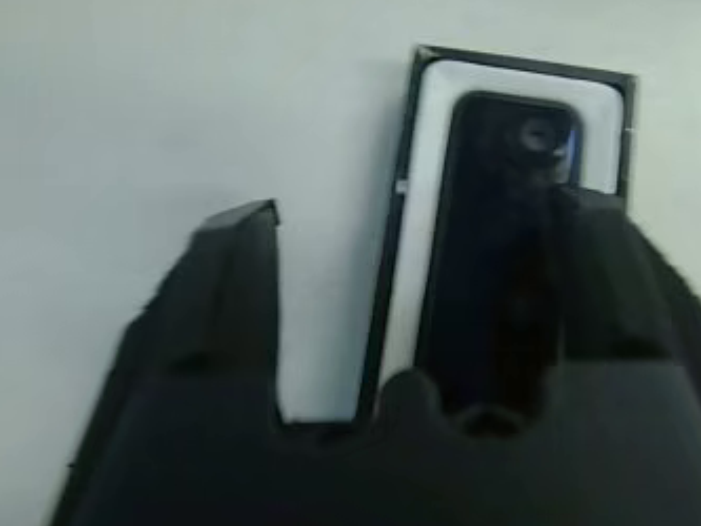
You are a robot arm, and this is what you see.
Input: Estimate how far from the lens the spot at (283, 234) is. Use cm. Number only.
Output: 15.3
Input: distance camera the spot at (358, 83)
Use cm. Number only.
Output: 15.7
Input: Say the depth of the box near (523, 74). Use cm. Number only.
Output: 13.1
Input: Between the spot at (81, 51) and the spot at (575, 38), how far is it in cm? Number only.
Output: 12.6
